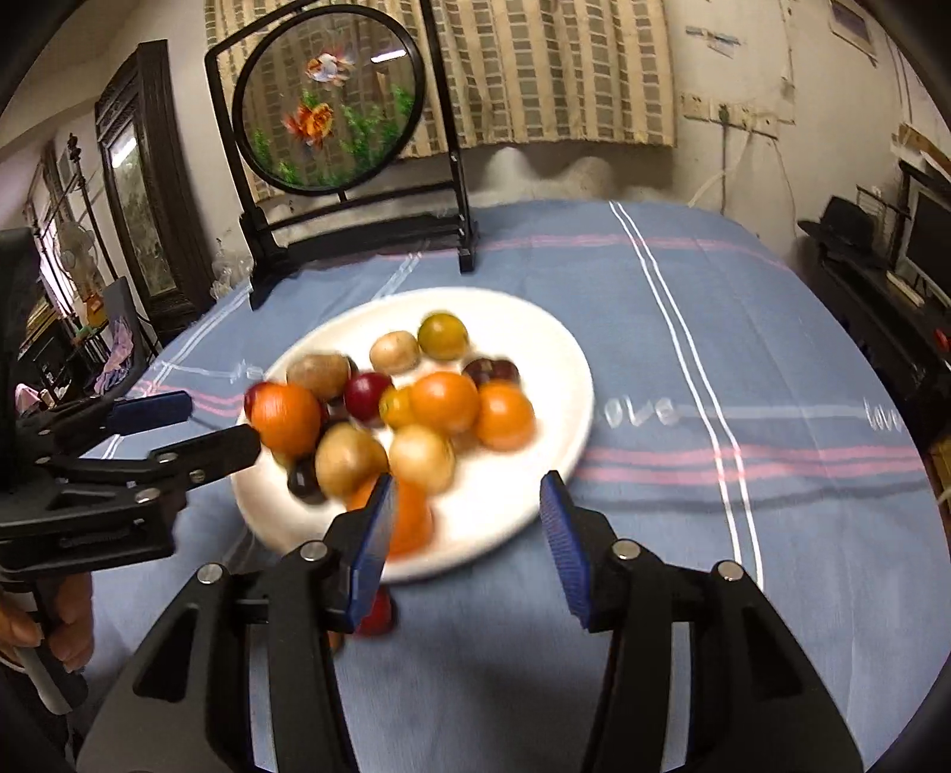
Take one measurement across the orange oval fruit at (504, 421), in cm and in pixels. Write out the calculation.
Physical span ≈ 4.0 cm
Edges: (501, 450), (510, 382)
Span in the image = √((510 - 501)² + (450 - 382)²) = 69 px
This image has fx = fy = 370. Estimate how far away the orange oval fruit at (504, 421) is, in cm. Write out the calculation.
Distance from the camera = focal length × physical span / span in the image = 370 × 4.0 / 69 = 21.4 cm
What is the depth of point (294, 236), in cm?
120.4
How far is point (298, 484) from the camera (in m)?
0.198
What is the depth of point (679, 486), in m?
0.178
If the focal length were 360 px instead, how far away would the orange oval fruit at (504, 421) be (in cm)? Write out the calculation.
Distance from the camera = focal length × physical span / span in the image = 360 × 4.0 / 69 = 20.9 cm
